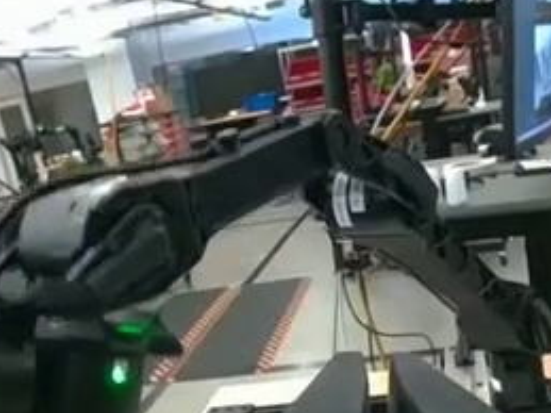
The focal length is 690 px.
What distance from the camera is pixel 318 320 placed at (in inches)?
134.90

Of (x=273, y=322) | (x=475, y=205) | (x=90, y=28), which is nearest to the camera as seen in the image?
(x=475, y=205)

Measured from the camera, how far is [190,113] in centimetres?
484.7

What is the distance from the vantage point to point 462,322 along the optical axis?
2.210ft

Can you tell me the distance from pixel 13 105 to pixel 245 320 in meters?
2.367

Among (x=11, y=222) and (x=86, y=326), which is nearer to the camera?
(x=86, y=326)

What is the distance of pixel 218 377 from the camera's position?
9.902ft

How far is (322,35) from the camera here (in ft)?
3.941

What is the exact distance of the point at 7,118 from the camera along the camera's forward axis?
482.4 centimetres

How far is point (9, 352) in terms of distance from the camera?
0.302 metres

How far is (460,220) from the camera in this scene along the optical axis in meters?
1.097

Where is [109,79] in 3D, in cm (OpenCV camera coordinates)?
(-114.4, -86.8, 494.3)

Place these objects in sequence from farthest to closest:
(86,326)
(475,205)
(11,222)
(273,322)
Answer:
(273,322) → (475,205) → (11,222) → (86,326)

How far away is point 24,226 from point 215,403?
1.966 feet

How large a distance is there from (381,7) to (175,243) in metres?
0.969

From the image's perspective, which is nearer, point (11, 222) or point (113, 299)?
point (113, 299)

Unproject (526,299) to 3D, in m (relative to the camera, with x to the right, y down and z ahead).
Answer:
(0.261, 0.096, 0.697)

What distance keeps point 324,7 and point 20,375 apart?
994mm

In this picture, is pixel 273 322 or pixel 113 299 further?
pixel 273 322

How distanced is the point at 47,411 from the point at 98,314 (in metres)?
0.049

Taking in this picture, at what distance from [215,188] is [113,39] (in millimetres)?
4809

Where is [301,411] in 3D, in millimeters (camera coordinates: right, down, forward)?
(3, 25, 81)

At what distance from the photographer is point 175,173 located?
369 millimetres
